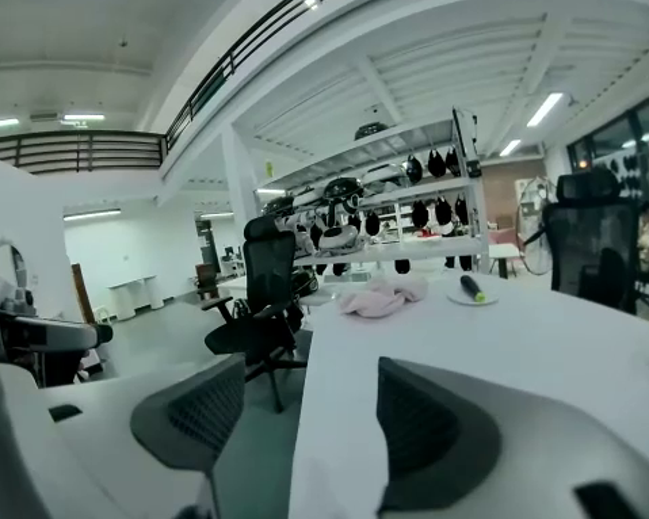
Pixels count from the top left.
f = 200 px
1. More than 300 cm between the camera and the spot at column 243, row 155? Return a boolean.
false
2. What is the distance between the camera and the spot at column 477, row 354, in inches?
about 11.7 in
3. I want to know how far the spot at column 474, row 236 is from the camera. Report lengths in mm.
about 1506 mm
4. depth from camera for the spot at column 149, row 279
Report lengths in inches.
about 137.1 in
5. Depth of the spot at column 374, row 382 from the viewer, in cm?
about 29.6 cm
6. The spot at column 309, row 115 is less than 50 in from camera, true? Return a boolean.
false
